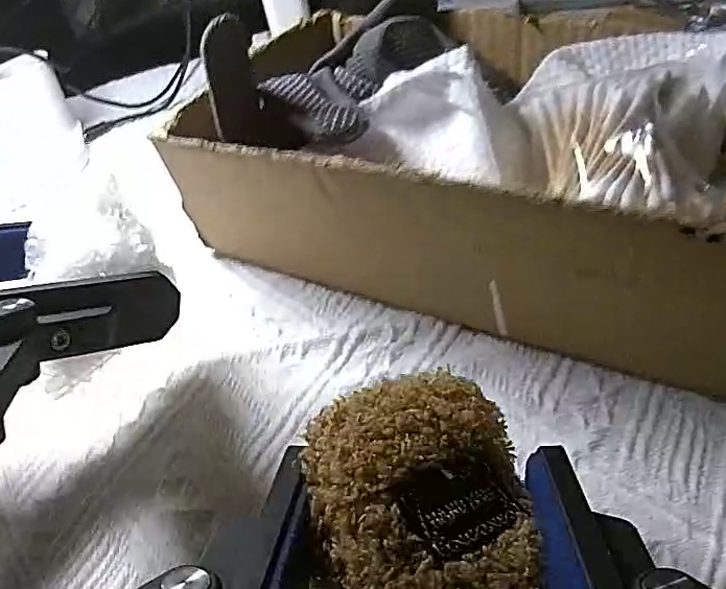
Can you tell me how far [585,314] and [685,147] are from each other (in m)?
0.074

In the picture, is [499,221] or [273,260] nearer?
[499,221]

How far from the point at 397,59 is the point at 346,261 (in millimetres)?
99

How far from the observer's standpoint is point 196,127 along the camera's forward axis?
26.3 cm

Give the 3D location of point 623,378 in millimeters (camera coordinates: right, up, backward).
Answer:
(82, -27, -191)

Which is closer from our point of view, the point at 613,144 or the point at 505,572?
the point at 505,572

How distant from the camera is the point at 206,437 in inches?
8.20

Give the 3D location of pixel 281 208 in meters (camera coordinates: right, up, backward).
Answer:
(-0.029, 0.030, -0.225)

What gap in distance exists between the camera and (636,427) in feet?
0.580

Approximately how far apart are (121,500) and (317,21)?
24.0cm

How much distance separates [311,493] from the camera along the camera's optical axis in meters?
0.108

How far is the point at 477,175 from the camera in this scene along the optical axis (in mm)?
229

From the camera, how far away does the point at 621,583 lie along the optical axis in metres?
0.076

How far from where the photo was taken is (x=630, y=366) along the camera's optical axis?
18.7 centimetres

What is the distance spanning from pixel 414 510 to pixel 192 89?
1.380 ft

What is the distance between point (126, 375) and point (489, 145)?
0.533ft

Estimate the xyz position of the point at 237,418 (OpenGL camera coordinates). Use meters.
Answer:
(-0.043, -0.042, -0.212)

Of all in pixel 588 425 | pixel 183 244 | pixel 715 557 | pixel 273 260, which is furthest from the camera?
pixel 183 244

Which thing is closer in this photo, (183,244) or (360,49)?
(360,49)

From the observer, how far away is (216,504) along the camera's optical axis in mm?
187

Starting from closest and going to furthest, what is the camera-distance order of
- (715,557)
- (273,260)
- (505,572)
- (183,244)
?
(505,572) < (715,557) < (273,260) < (183,244)

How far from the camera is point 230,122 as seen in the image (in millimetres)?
254

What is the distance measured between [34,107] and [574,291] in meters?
0.376
